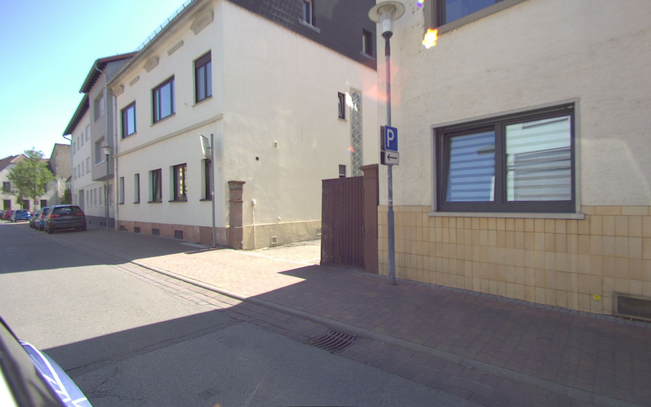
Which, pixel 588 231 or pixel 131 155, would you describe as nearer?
pixel 588 231

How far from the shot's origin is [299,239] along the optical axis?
9776 mm

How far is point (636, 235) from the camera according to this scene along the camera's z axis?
13.2 ft

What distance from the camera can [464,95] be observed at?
17.7ft

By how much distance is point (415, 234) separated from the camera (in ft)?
20.1

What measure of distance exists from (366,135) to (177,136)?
28.4ft

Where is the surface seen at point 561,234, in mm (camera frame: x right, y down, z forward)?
(3241, 422, 4551)

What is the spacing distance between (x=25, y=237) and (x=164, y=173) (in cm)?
513

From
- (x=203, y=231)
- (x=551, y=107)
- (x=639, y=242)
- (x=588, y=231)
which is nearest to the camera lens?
(x=639, y=242)

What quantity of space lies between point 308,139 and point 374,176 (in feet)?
24.3

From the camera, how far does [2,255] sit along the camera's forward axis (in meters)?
7.36

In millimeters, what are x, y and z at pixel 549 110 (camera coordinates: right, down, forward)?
(3267, -1273, 4830)

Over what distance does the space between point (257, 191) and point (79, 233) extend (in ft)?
23.4

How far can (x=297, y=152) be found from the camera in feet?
44.0

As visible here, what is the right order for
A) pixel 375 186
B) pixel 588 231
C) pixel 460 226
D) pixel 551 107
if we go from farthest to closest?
1. pixel 375 186
2. pixel 460 226
3. pixel 551 107
4. pixel 588 231

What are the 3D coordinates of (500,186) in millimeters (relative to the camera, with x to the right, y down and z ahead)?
(2723, -230, 5121)

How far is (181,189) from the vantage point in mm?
13516

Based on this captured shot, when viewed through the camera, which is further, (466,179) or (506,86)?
(466,179)

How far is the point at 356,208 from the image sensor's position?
7314 millimetres

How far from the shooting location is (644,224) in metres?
3.96

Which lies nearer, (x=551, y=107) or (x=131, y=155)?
(x=551, y=107)

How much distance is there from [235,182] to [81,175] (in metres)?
30.6

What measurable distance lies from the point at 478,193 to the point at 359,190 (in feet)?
8.28
